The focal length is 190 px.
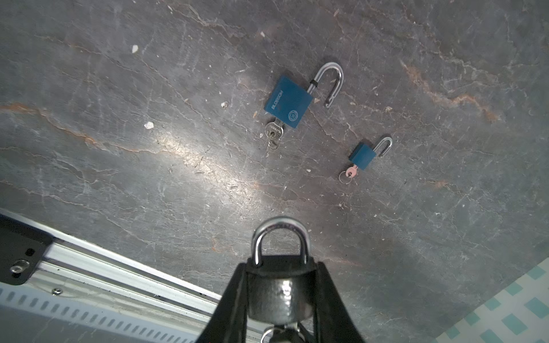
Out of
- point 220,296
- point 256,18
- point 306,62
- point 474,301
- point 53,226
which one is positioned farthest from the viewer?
point 474,301

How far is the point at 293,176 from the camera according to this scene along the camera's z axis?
0.764 feet

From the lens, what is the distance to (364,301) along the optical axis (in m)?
0.364

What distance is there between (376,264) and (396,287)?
91 millimetres

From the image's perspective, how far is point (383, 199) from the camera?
27.4cm

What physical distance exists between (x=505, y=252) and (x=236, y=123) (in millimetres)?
582

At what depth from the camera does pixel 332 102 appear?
207 mm

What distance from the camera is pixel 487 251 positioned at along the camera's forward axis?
1.240 feet

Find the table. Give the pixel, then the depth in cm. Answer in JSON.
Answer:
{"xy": [119, 149], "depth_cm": 18.6}

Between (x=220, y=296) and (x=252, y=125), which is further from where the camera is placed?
(x=220, y=296)

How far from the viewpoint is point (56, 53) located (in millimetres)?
152

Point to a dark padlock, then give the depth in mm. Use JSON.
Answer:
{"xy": [279, 293], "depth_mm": 82}

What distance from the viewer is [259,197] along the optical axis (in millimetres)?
235

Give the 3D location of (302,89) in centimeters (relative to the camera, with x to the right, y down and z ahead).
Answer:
(2.3, -6.8, 18.3)

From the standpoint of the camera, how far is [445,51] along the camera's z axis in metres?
0.208

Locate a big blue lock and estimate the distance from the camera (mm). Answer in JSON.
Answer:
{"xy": [287, 102], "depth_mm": 184}

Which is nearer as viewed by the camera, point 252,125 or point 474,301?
point 252,125

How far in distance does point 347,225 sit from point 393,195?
0.077 meters

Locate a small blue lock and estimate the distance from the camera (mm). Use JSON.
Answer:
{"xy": [363, 156], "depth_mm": 230}

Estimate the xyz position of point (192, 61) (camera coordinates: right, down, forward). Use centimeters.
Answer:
(-7.6, -8.7, 17.0)

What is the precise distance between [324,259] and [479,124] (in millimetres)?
275
